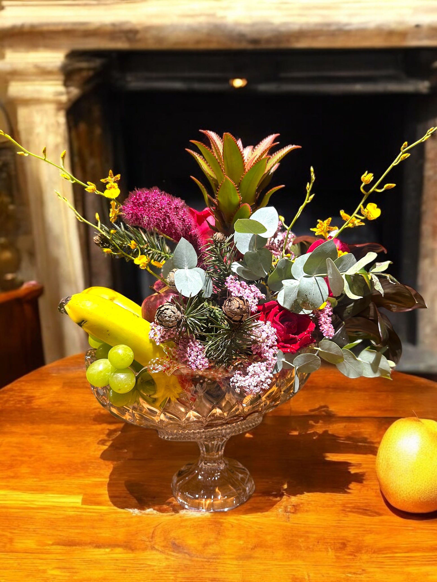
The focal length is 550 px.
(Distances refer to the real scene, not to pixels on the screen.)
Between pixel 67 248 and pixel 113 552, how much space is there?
1.49 m

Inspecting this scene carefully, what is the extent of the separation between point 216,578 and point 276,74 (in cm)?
164

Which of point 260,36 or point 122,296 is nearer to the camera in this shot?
point 122,296

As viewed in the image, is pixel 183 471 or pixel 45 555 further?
pixel 183 471

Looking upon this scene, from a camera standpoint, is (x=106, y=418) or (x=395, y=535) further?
(x=106, y=418)

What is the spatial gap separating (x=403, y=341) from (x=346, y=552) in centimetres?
160

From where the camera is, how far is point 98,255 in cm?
199

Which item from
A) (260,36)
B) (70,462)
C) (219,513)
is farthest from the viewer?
(260,36)

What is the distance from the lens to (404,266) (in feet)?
6.59

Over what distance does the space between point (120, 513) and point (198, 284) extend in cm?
30

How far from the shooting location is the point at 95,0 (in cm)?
176

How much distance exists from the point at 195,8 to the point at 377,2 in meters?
0.57

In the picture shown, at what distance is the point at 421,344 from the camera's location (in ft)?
6.74

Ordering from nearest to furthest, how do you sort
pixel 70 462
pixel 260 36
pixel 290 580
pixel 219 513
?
pixel 290 580 → pixel 219 513 → pixel 70 462 → pixel 260 36

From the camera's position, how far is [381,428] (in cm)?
83

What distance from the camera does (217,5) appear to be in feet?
5.80

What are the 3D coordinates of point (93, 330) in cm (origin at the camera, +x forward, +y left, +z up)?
(61, 14, -4)

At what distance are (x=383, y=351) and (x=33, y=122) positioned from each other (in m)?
1.57

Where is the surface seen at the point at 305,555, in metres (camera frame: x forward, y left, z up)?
(0.57, -0.09, -0.27)

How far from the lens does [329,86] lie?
6.04 feet

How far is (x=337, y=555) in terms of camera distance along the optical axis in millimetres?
572

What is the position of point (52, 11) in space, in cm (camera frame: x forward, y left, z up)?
(176, 53, 89)

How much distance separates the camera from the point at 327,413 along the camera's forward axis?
885 mm
